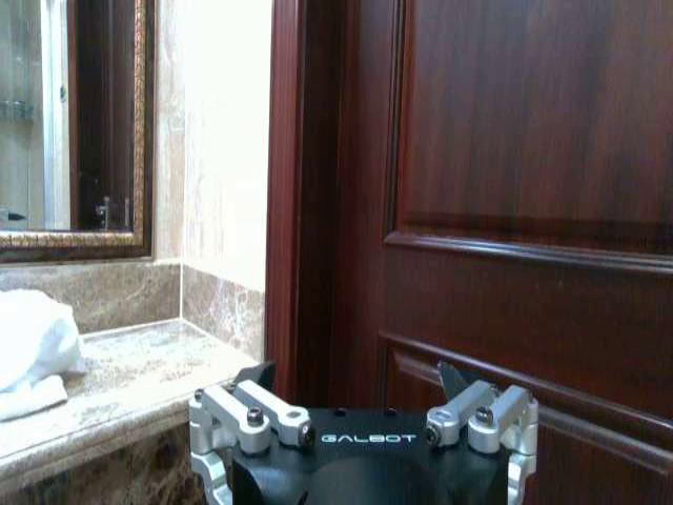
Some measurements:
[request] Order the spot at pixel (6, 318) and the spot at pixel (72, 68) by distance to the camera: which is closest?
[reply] spot at pixel (6, 318)
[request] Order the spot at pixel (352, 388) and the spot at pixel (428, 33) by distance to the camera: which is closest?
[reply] spot at pixel (428, 33)
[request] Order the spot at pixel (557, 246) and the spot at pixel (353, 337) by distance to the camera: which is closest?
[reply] spot at pixel (557, 246)
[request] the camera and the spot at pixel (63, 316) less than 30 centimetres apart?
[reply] No
